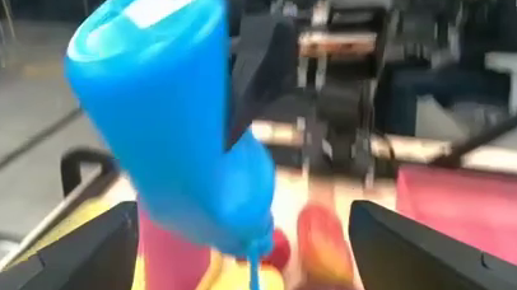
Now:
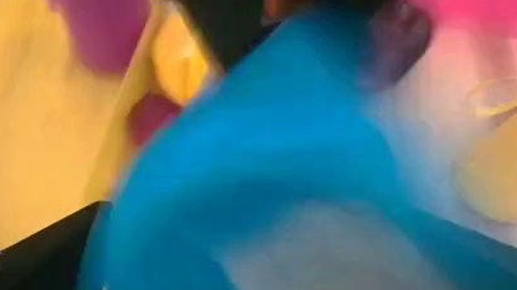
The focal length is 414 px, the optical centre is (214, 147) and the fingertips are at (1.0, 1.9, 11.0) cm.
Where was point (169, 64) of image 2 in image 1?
out of view
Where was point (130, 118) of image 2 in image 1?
out of view
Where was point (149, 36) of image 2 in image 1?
[207, 284]
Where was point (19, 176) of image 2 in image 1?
out of view
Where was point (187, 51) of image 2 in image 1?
out of view
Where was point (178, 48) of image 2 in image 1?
out of view
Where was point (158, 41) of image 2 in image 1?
[214, 288]
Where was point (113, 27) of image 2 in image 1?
[182, 275]
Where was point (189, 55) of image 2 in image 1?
out of view
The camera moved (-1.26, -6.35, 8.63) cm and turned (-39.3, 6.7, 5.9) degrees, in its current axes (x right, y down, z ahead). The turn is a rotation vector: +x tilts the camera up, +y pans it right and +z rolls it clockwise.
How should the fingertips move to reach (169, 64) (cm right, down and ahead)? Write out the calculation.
Same point in image 1: out of view, so can't triangulate
Estimated depth ≈ 30.8 cm
Right of the camera = (x − centre x) × depth ÷ focal length = (169 − 214) × 30.8 ÷ 414 = -3.3 cm
Down from the camera = (y − centre y) × depth ÷ focal length = (64 − 147) × 30.8 ÷ 414 = -6.2 cm
From the fingertips = (right, down, depth) − fingertips = (-3.3, -6.2, 30.8) − (1.0, 1.9, 11.0) = (-4.3, -8.1, 19.8) cm
If I closed now, would that point be between the fingertips? no
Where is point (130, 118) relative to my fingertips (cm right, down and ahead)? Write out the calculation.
Same point in image 1: out of view, so can't triangulate
Estimated depth ≈ 31.7 cm
Right of the camera = (x − centre x) × depth ÷ focal length = (130 − 214) × 31.7 ÷ 414 = -6.4 cm
Down from the camera = (y − centre y) × depth ÷ focal length = (118 − 147) × 31.7 ÷ 414 = -2.2 cm
From the fingertips = (right, down, depth) − fingertips = (-6.4, -2.2, 31.7) − (1.0, 1.9, 11.0) = (-7.4, -4.1, 20.7) cm
If I closed now, would that point be between the fingertips? no
